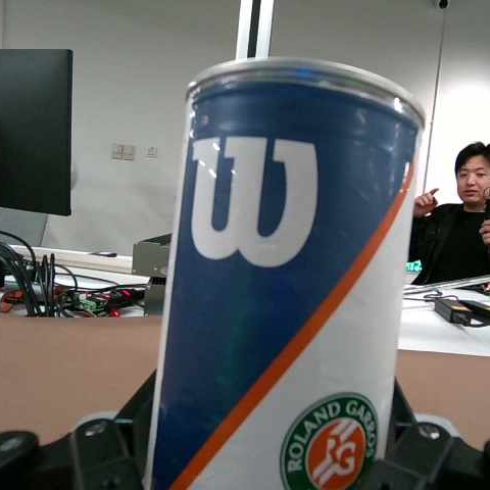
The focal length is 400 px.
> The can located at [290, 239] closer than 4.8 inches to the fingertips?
Yes
